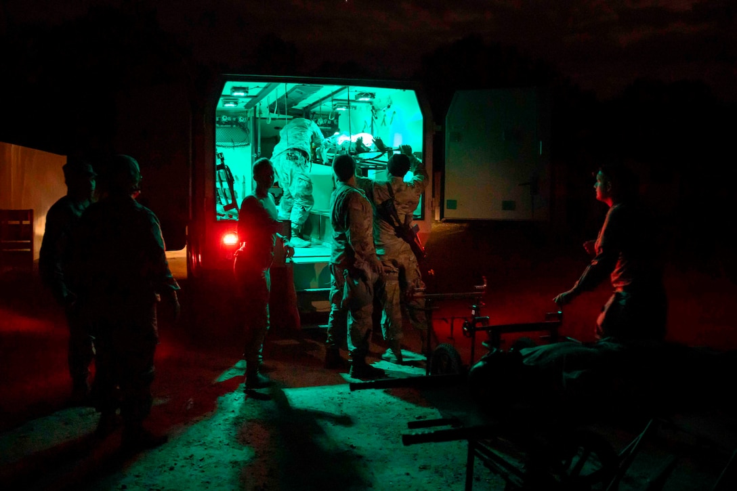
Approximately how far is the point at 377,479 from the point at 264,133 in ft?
21.8

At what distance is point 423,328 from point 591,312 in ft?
12.3

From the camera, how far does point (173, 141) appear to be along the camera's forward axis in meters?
5.47

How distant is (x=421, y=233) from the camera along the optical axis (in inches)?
264

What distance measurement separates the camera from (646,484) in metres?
3.01

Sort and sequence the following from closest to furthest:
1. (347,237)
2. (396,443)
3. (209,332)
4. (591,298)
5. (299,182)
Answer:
1. (396,443)
2. (347,237)
3. (209,332)
4. (299,182)
5. (591,298)

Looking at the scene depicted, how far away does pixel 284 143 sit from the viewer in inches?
301

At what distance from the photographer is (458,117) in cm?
644

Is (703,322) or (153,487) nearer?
(153,487)

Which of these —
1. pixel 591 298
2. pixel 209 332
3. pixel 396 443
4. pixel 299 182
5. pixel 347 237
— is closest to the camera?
pixel 396 443

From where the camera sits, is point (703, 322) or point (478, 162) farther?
point (703, 322)

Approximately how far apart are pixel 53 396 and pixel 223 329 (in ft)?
6.53

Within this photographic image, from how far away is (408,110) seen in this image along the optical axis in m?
7.61

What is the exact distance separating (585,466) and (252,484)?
6.28 feet

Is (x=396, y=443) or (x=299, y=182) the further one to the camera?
(x=299, y=182)

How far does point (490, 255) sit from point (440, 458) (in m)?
11.5

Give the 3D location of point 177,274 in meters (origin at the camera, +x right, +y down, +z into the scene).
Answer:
(-4.07, 0.62, 12.35)

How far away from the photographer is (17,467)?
333 cm

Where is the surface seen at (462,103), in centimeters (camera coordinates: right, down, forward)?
(104, -156, 640)

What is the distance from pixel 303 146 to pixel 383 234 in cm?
233

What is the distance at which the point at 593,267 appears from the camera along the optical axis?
11.4 ft

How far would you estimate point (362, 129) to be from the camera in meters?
8.88

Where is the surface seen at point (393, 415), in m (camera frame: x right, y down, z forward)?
(0.18, 1.24, 4.22)
